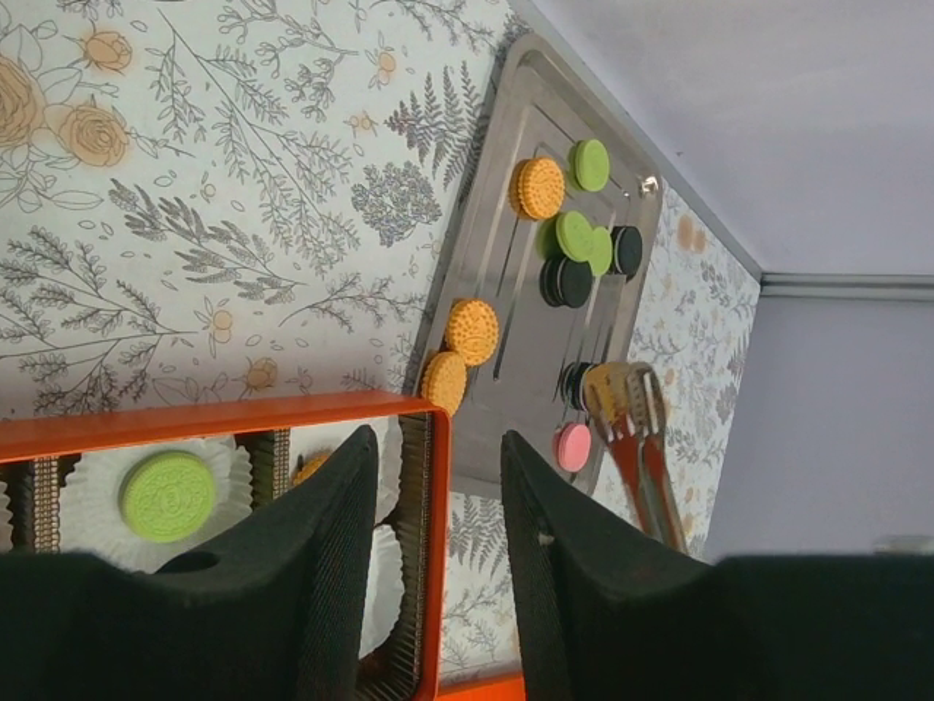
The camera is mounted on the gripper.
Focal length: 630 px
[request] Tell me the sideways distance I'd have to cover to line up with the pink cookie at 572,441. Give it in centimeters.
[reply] right: 11.3 cm
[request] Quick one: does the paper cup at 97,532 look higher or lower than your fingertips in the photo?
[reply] lower
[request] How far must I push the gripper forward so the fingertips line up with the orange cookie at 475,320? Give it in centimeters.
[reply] ~23.3 cm
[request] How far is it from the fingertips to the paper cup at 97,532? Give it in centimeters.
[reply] ~22.8 cm
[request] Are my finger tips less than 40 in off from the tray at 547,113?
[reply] yep
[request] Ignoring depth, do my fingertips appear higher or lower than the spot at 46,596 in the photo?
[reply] higher
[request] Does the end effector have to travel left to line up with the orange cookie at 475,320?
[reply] nope
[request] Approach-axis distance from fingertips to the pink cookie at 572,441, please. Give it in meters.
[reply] ~0.226 m
